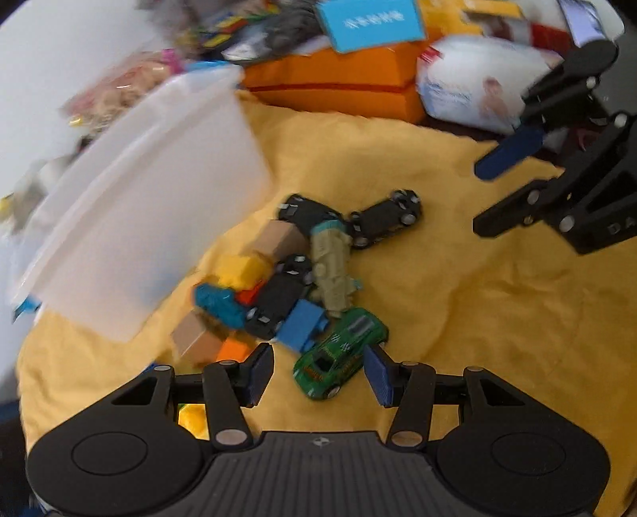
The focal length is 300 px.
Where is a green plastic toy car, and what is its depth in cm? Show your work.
Position in the image: (340, 351)
Edges: (301, 391), (376, 317)
Apparent size = √((376 − 301)² + (391 − 317)²) = 105 px
True size ≈ 6.1 cm
Distance from the camera = focal length × true size / apparent size = 300 × 6.1 / 105 = 17.4 cm
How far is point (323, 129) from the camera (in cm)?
30.9
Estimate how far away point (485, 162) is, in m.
0.152
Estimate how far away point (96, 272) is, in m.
0.193
